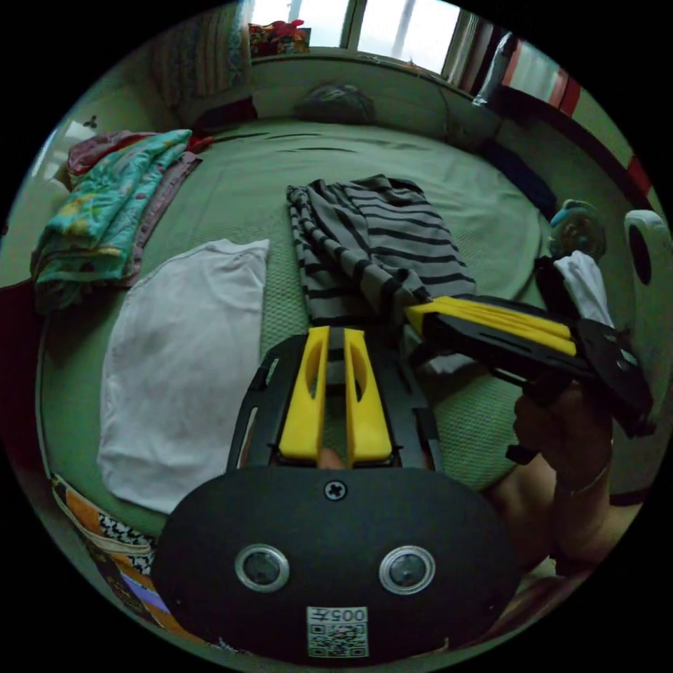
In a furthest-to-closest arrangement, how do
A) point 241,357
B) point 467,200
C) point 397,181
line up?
point 467,200 > point 397,181 > point 241,357

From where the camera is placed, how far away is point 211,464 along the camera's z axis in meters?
0.170

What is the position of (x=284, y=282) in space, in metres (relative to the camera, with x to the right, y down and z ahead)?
(-0.069, -0.076, 0.235)

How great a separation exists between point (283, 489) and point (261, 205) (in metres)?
0.413

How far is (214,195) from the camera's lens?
12.23 inches

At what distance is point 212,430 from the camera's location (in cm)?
18.1

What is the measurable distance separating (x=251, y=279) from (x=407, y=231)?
22.5 cm

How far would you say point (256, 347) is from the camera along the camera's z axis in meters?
0.204

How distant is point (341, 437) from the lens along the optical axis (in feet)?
0.636

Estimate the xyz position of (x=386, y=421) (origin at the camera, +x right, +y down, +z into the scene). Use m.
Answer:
(0.019, 0.031, 0.072)

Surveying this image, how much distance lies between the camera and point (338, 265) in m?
0.210

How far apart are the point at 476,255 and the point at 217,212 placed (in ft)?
1.688

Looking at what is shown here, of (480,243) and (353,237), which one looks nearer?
(353,237)

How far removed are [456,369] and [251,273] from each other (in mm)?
293

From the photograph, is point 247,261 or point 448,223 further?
point 448,223

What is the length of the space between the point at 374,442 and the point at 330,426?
0.140 m

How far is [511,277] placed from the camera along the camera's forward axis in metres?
0.302

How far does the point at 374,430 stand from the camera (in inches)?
2.72

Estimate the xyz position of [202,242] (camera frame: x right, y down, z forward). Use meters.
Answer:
(-0.233, -0.170, 0.261)

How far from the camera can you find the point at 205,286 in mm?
222

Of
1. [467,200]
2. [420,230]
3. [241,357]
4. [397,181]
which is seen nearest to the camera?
[241,357]

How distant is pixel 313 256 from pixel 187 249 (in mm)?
239

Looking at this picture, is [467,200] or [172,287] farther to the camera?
[467,200]
